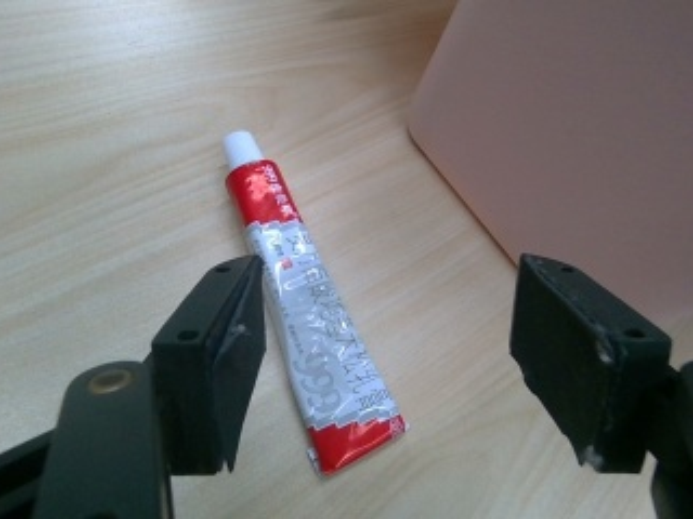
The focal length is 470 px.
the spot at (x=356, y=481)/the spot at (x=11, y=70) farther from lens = the spot at (x=11, y=70)
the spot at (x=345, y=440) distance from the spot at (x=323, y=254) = 73 millimetres
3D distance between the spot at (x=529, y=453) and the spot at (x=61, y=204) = 194 millimetres
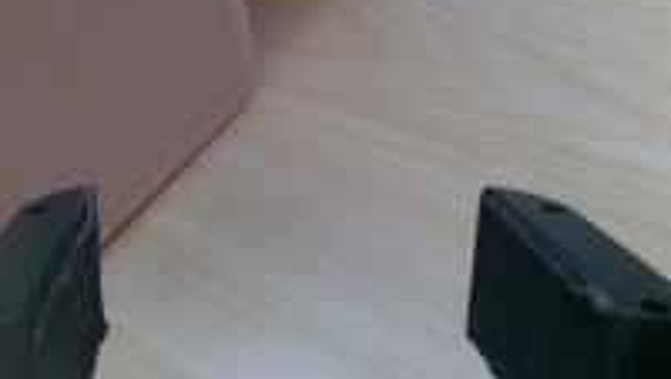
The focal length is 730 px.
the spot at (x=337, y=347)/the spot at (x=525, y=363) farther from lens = the spot at (x=337, y=347)
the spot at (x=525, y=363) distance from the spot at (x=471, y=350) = 92 millimetres
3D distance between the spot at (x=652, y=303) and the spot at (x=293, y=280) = 129 millimetres
